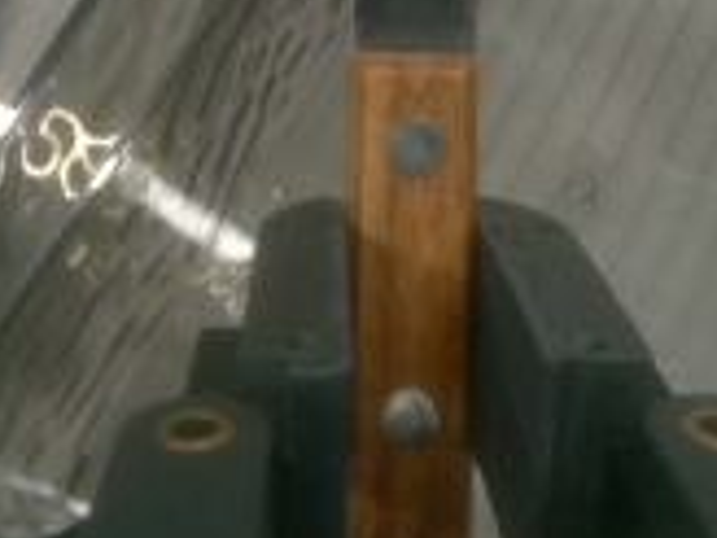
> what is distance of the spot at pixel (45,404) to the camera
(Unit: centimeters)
About 21.7 cm from the camera.
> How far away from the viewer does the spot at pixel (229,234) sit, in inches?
The camera is 9.2 in from the spot at pixel (229,234).
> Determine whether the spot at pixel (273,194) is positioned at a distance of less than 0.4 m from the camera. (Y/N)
Y
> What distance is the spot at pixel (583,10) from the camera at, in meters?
Close to 0.256 m.
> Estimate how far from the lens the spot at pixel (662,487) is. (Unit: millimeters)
It's roughly 67 mm from the lens.
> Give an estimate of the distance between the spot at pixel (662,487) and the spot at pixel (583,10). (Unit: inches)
I'd say 8.3 in.
